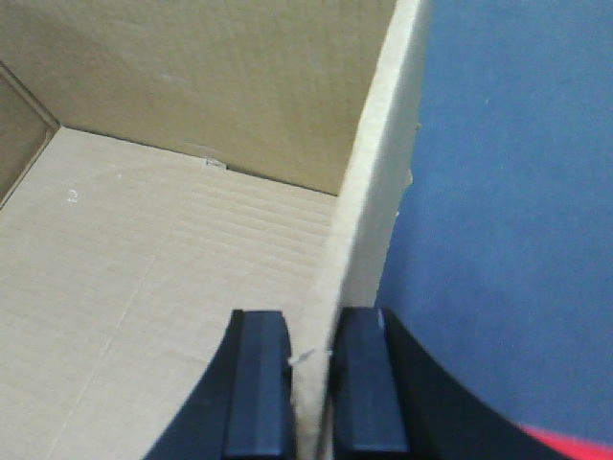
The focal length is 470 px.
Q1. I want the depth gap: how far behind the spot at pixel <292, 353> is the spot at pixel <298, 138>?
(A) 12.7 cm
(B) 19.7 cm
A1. (B)

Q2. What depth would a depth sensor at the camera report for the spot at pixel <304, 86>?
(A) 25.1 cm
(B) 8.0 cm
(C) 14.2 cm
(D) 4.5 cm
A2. (A)

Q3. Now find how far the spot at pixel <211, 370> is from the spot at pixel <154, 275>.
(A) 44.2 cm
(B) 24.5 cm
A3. (B)

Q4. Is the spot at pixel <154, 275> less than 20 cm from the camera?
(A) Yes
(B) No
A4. (B)

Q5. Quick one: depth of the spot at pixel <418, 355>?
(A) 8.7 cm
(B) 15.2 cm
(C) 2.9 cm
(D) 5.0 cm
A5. (A)

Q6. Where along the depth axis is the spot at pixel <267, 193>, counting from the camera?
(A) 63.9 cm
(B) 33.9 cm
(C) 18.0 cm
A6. (B)

